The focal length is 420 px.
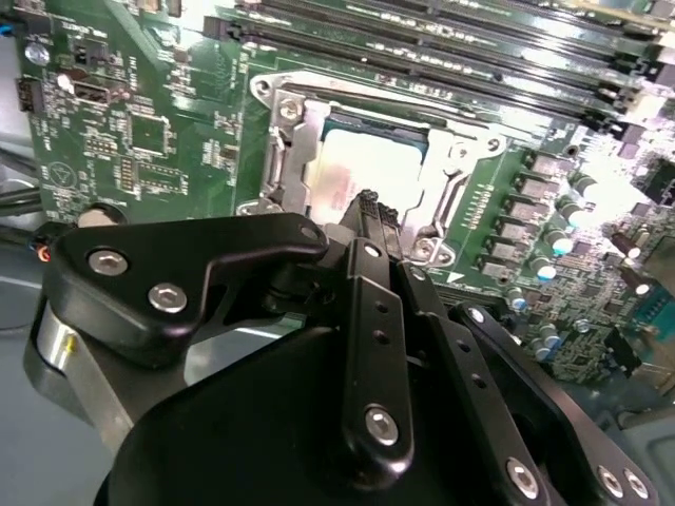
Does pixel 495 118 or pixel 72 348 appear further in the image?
pixel 495 118

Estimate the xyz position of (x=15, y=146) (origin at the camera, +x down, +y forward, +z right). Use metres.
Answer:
(-0.050, 0.198, -0.153)

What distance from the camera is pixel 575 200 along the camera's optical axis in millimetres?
178

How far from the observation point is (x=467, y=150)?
16.5 centimetres

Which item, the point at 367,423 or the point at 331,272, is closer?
the point at 367,423

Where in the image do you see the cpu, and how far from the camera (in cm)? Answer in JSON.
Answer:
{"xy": [336, 175], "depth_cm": 17.1}

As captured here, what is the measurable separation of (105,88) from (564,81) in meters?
0.170

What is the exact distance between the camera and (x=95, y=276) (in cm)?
6.9

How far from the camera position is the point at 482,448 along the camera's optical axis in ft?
0.219

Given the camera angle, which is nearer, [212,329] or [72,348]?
[72,348]

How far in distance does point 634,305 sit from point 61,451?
257 millimetres

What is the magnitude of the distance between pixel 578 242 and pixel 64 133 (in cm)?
23.1

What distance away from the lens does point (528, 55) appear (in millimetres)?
149

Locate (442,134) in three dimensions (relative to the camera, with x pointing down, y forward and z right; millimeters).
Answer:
(-45, 162, 41)

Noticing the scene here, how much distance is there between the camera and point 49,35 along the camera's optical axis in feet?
0.513

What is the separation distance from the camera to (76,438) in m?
0.155

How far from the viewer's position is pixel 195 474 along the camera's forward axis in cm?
5.3

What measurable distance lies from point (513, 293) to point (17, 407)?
0.217m
